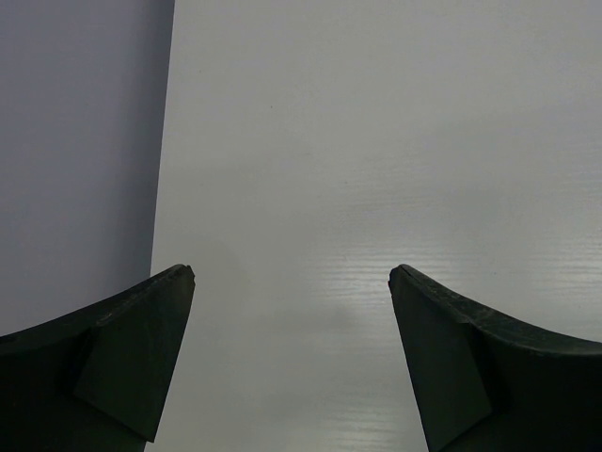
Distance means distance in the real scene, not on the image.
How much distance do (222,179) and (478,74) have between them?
8.53 inches

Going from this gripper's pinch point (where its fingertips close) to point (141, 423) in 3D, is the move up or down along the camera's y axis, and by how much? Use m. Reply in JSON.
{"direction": "down", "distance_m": 0.039}

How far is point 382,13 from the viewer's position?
0.302 metres

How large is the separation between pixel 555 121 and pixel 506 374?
0.800 feet

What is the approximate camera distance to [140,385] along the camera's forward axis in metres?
0.105

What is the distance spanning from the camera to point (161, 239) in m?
0.326

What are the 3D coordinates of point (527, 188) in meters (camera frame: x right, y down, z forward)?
(0.148, -0.028, 0.242)

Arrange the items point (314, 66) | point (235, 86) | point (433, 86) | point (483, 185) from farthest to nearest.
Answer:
point (235, 86) > point (314, 66) > point (433, 86) > point (483, 185)

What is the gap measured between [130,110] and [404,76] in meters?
0.252

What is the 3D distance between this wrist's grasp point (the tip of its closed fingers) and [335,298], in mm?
126

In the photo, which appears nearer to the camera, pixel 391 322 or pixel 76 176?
pixel 391 322

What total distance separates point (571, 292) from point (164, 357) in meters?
0.233

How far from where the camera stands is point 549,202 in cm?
23.6

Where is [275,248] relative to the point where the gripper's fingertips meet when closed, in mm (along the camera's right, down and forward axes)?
(-17, -3, 141)

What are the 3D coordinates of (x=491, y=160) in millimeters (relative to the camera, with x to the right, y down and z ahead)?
(130, -49, 252)

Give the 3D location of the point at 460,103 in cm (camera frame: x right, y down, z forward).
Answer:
(11.4, -9.4, 26.7)

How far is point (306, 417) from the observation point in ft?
0.842

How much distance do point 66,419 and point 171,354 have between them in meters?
0.055

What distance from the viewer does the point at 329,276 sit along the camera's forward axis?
0.893 feet

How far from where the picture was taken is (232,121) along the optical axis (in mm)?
328

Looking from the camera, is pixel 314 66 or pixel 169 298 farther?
pixel 314 66

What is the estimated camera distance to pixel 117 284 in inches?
12.67

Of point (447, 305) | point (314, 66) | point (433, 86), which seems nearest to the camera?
point (447, 305)

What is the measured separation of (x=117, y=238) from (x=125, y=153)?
0.261 ft

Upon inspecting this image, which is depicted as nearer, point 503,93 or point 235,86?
point 503,93

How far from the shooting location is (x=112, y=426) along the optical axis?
90 millimetres

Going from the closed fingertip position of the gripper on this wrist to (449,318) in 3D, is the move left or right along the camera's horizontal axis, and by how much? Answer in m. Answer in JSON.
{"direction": "right", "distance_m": 0.042}
